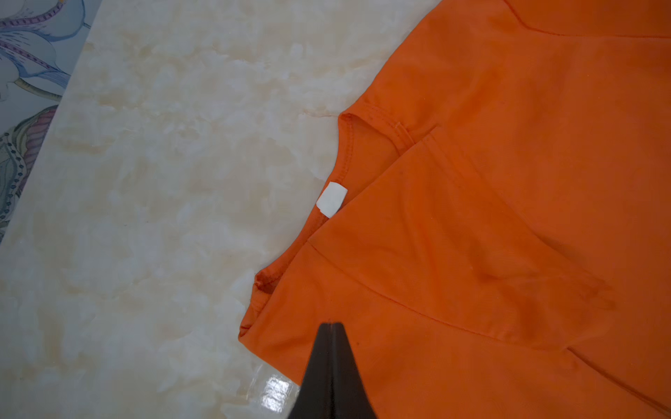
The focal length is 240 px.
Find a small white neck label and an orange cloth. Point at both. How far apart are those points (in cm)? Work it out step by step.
Small white neck label: at (332, 198), depth ≈ 19.3 cm
Orange cloth: at (502, 169), depth ≈ 18.0 cm
Difference across the image ≈ 13.2 cm
Depth difference = 19.3 − 18.0 = 1.3 cm
Distance = √(difference across the image² + depth difference²) = √(13.2² + 1.3²) = 13.3 cm
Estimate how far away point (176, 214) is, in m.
0.214
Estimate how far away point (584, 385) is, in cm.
14.8
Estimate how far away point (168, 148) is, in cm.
22.7
